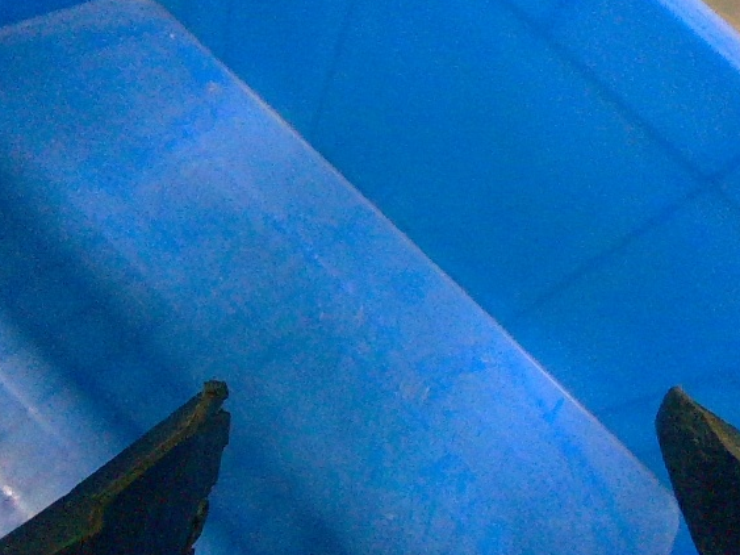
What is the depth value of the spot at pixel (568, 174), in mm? Close to 195 mm.
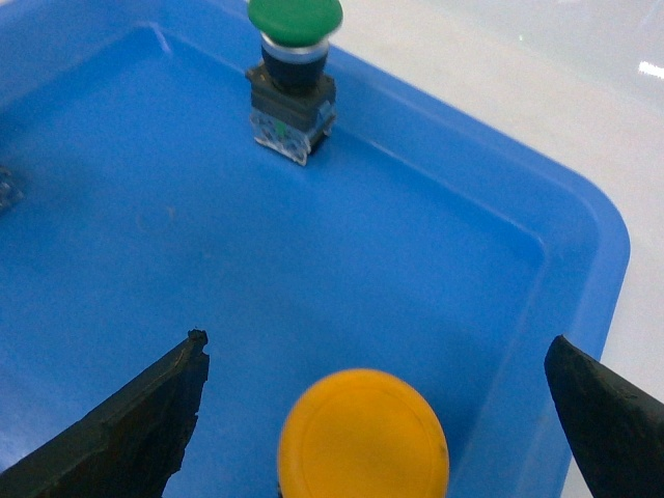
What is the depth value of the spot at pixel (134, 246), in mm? Close to 191 mm.
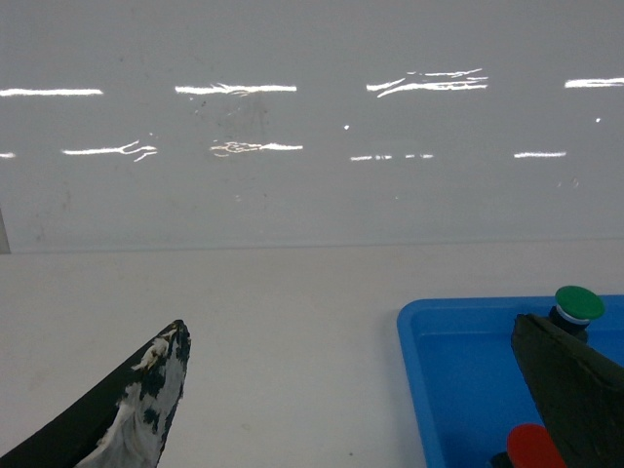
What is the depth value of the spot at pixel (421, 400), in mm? Close to 328 mm.
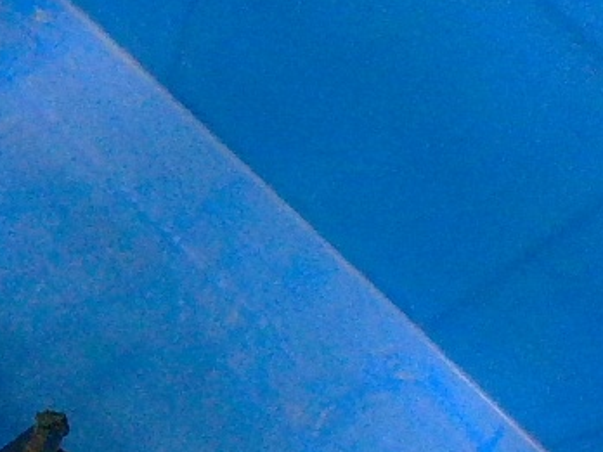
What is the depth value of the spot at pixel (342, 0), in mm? Close to 210 mm.
